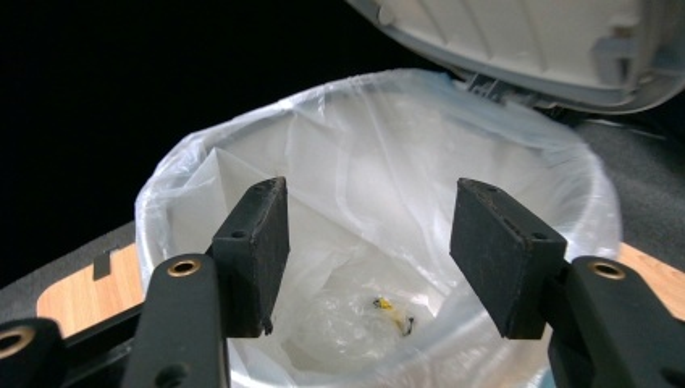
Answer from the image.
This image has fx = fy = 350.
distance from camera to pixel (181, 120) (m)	1.2
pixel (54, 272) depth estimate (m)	1.3
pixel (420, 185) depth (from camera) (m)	0.3
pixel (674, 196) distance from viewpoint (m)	1.2
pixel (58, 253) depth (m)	1.3
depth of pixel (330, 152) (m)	0.3
